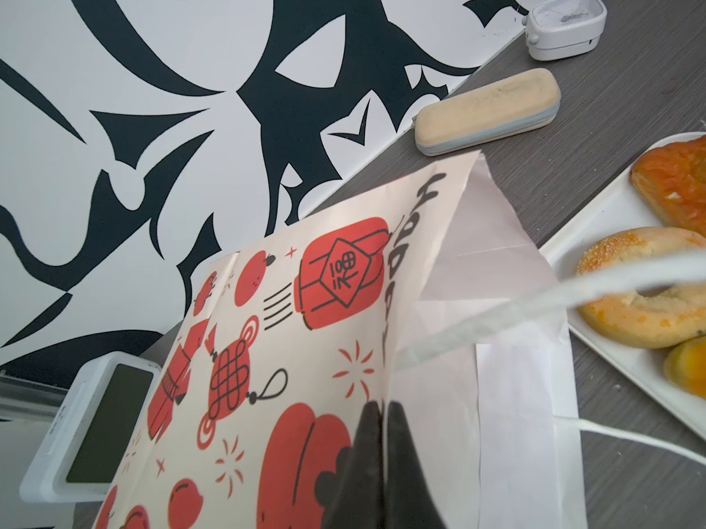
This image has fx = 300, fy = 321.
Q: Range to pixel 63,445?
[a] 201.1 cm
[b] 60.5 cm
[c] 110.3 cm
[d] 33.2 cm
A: [d]
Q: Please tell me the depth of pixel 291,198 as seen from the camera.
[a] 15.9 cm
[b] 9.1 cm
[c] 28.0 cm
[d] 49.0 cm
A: [d]
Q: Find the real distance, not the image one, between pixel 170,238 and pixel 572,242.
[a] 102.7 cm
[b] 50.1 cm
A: [b]
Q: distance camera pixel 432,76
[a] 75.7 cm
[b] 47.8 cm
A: [b]
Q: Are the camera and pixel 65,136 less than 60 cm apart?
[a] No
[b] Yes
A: [b]
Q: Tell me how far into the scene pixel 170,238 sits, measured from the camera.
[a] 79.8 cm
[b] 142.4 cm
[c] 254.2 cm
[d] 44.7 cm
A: [d]
